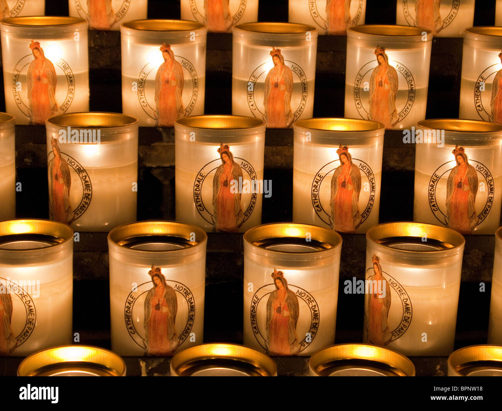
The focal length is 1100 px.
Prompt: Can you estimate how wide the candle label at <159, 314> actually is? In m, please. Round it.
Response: 0.04m.

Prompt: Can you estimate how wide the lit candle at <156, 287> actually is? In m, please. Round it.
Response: 0.06m.

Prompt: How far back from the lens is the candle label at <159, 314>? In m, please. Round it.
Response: 0.67m.

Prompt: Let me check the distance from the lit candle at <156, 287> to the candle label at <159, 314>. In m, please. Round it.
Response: 0.02m.

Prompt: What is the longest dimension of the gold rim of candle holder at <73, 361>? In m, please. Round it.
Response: 0.06m.

